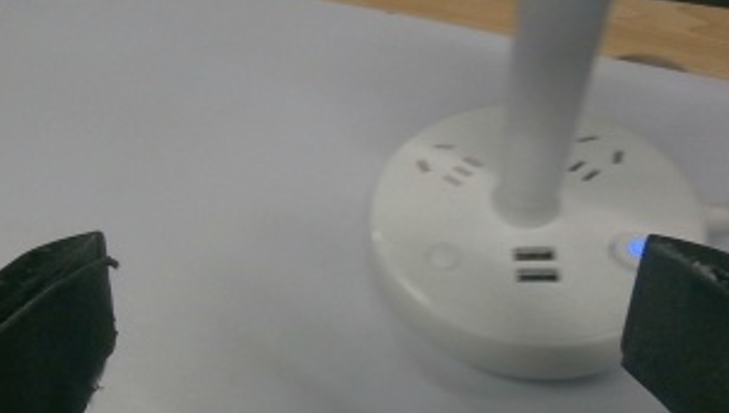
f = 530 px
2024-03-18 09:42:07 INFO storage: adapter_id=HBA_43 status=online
Point (387, 387) further away than point (609, 47)? True or false?

false

In this picture, how far from the camera is point (368, 281), in centimetres?

roughly 22.1 cm

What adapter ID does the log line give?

The adapter ID in the log line is HBA_43.

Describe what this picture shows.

A white round base with power sockets, two USB ports, a glowing blue light and an upright post stands on a pale surface, with two dark gripper fingers at the edges of the view.

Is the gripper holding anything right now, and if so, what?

No, the gripper is open and isn't holding anything.

What's the length of the vector from the stem at (553, 78) to point (387, 387), in centimetres?

roughly 11.7 cm

What's the depth of the stem at (553, 78) in this frame, in centimetres?

roughly 15.0 cm

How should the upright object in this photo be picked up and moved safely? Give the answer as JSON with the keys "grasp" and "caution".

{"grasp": "Hold the upright post firmly and keep it vertical, or support it under the base", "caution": "Unplug it first, and keep metal and liquids away from the sockets"}

